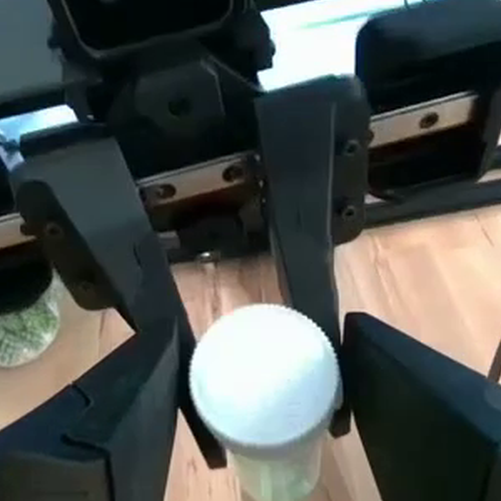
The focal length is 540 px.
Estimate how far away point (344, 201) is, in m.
0.148
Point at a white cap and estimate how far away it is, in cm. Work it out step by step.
Position in the image: (264, 373)
Endpoints: (196, 404), (332, 349)
Size in pixels = √((332 - 196)² + (404 - 349)²) = 147 px
Physical size ≈ 2.6 cm
Depth = focal length · physical size / size in pixels = 540 · 2.6 / 147 = 9.6 cm
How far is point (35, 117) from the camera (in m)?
0.891
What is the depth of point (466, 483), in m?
0.064
